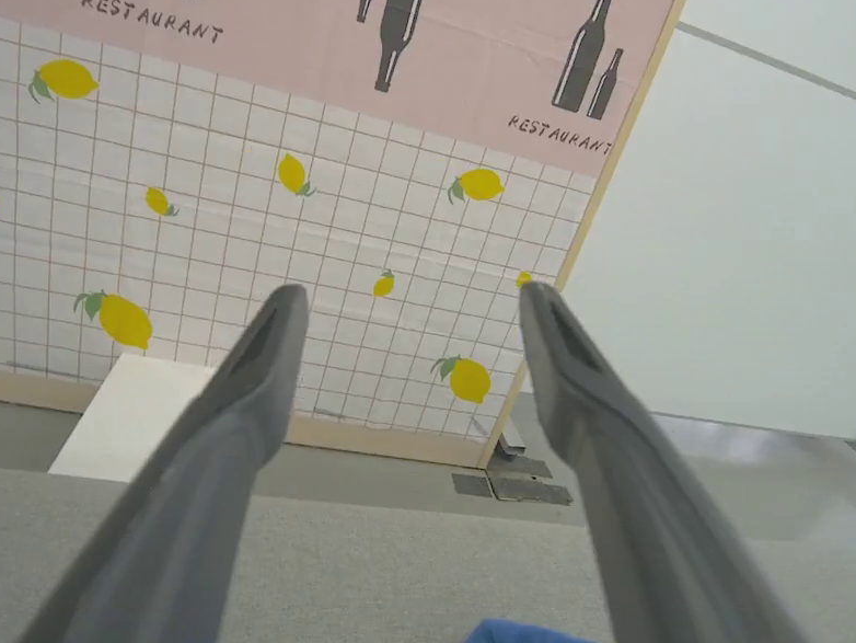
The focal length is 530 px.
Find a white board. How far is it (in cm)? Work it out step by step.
Pixel: (798, 225)
Endpoints: (715, 419), (853, 101)
Apparent size = sqrt((853 - 715)^2 + (419 - 101)^2) = 347 px
Physical size ≈ 78.7 cm
Depth = focal length * physical size / apparent size = 530 * 78.7 / 347 = 120.2 cm
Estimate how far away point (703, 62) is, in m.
0.973
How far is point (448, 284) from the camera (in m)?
0.892
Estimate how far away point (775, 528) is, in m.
1.163
